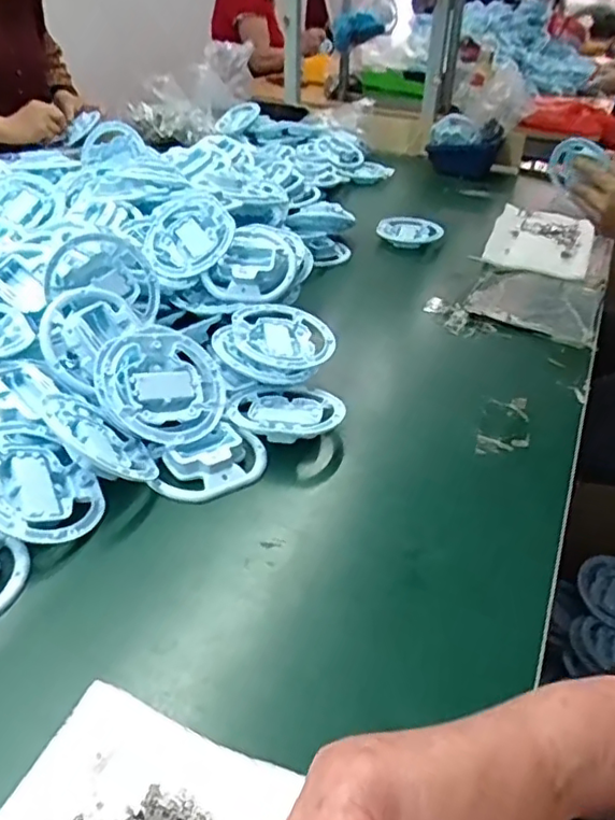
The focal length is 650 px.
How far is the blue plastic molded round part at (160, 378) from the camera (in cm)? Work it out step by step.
Edges: (94, 385), (225, 385)
True size ≈ 11.4 cm
Size in pixels = 225 − 94 = 131 px
Distance from the camera = focal length × true size / size in pixels = 650 × 11.4 / 131 = 56.6 cm
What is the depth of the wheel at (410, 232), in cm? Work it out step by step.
Edges: (376, 230), (443, 235)
True size ≈ 10.6 cm
Size in pixels = √((443 − 376)² + (235 − 230)²) = 67 px
Distance from the camera = focal length × true size / size in pixels = 650 × 10.6 / 67 = 102.8 cm
